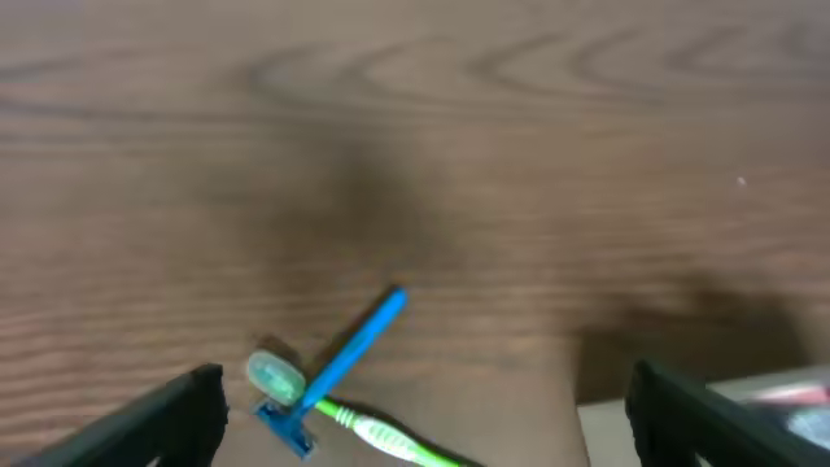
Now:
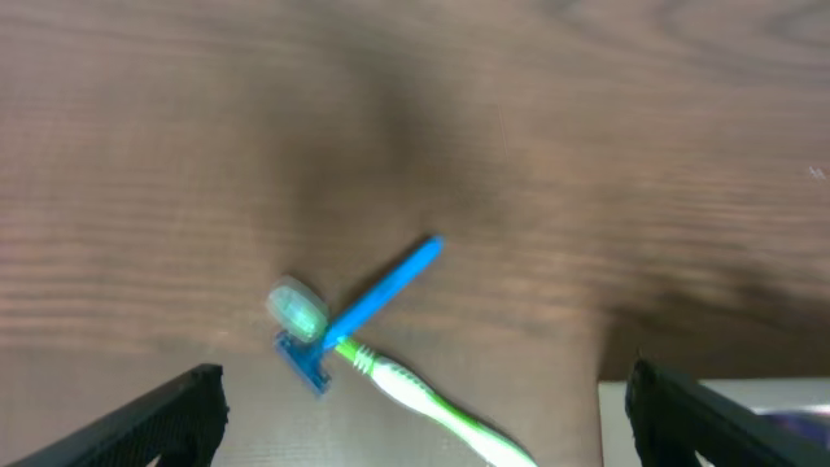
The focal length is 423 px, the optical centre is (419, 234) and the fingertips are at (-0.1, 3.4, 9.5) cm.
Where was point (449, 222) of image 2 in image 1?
[411, 272]
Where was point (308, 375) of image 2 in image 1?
[290, 436]
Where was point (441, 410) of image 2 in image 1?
[427, 458]
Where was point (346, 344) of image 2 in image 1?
[326, 402]
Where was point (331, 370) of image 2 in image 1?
[313, 427]
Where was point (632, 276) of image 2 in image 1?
[591, 298]
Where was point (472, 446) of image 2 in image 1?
out of view
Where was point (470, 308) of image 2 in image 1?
[441, 350]
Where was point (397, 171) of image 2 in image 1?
[356, 232]
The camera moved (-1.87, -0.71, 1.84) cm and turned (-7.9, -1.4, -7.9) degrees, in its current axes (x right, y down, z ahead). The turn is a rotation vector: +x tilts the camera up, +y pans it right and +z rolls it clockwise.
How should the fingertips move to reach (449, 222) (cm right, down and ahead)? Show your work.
In image 1: (411, 272)
Lens distortion: small
Without the rotation = (411, 272) rotated by (7.9, 1.4, 7.9) degrees = (420, 213)
Parallax in x = 420 - 449 = -29 px
Pixels from centre = 420 - 419 = 1 px
Depth = (focal length * move right - pixels from centre * move ahead) / parallax = (423 * (-1.87) - 1 * 1.84) / (-29) = (-791.01 - 1.84) / (-29) = -792.85 / (-29) = 27.3 cm
Right of the camera = (x - centre x) * depth / focal length = (449 - 419) * 27.3 / 423 = 1.9 cm
Down from the camera = (y - centre y) * depth / focal length = (222 - 234) * 27.3 / 423 = -0.8 cm
Offset = (right, down, depth) - fingertips = (1.9, -0.8, 27.3) - (-0.1, 3.4, 9.5) = (2.0, -4.2, 17.8) cm
Between the fingers? no
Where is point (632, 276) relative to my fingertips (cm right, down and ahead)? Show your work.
In image 1: (591, 298)
Lens distortion: small
Without the rotation = (591, 298) rotated by (7.9, 1.4, 7.9) degrees = (594, 263)
Parallax in x = 594 - 632 = -38 px
Pixels from centre = 594 - 419 = 175 px
Depth = (focal length * move right - pixels from centre * move ahead) / parallax = (423 * (-1.87) - 175 * 1.84) / (-38) = (-791.01 - 322) / (-38) = -1113.01 / (-38) = 29.3 cm
Right of the camera = (x - centre x) * depth / focal length = (632 - 419) * 29.3 / 423 = 14.8 cm
Down from the camera = (y - centre y) * depth / focal length = (276 - 234) * 29.3 / 423 = 2.9 cm
Offset = (right, down, depth) - fingertips = (14.8, 2.9, 29.3) - (-0.1, 3.4, 9.5) = (14.9, -0.5, 19.8) cm
Between the fingers? no
